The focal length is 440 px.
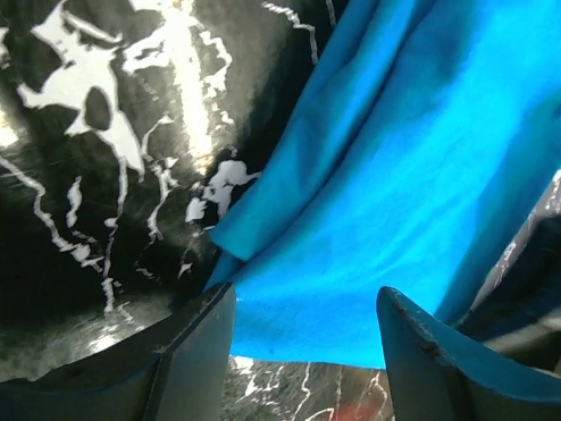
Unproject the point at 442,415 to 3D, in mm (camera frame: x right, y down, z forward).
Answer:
(30, 38, 78)

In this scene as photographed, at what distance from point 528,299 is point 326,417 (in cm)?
14.3

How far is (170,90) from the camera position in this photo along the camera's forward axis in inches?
4.57

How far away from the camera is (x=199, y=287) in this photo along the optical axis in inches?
5.91

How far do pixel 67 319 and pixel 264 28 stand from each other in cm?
9.6

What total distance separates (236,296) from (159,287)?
2.5 centimetres

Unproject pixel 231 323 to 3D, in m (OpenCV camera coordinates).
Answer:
(-0.016, 0.037, 0.144)

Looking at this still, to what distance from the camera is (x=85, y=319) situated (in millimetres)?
125

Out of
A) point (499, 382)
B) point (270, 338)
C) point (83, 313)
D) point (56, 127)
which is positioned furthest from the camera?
point (270, 338)

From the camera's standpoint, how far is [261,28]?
0.13 metres

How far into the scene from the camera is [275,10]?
0.13 meters

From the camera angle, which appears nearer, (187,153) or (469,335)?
(187,153)

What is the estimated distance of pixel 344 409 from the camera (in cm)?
28.9

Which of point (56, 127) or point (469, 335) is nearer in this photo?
point (56, 127)

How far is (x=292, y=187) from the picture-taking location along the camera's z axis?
0.14 meters

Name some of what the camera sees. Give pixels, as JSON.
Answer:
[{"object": "blue cloth", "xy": [435, 153]}]

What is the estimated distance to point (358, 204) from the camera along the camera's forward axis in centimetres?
15.1

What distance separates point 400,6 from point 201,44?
0.204 feet
